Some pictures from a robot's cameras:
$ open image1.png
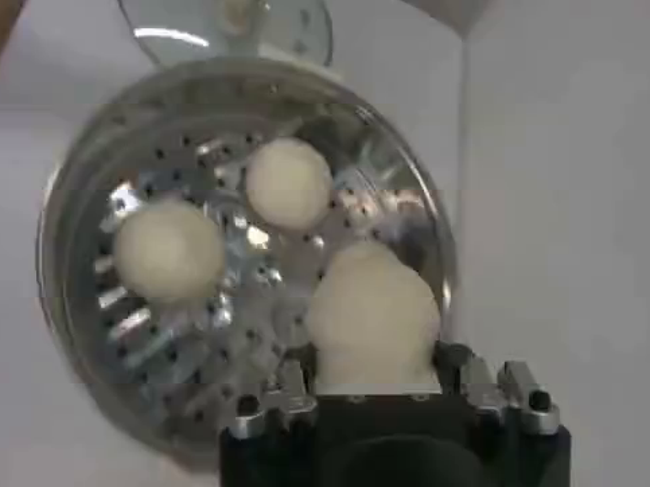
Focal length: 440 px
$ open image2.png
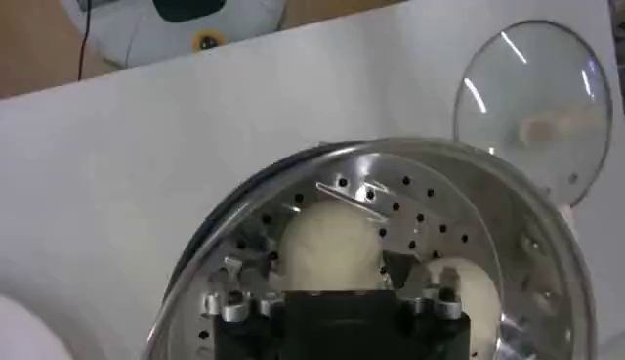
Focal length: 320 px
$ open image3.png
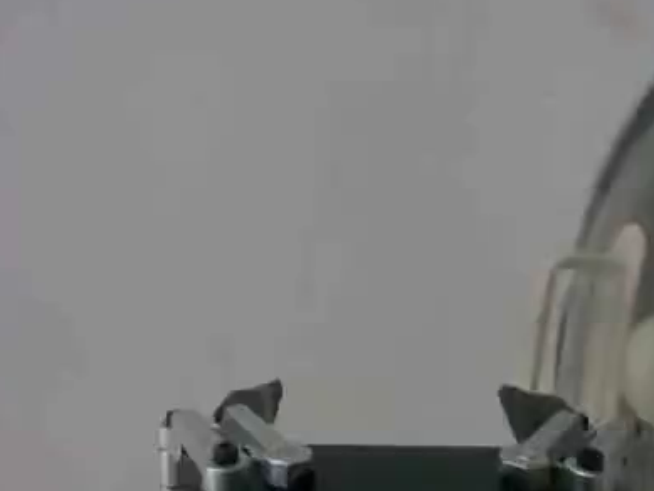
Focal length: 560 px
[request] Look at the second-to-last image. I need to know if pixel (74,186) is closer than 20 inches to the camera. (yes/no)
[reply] yes
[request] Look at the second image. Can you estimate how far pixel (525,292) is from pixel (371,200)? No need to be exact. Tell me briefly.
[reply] Around 6 inches, point to point.
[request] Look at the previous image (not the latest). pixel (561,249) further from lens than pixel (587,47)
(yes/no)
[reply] no
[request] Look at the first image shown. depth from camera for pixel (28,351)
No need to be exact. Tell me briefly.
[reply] 16 inches from the camera.
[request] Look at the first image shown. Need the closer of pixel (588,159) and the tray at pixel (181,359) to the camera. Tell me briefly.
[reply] the tray at pixel (181,359)
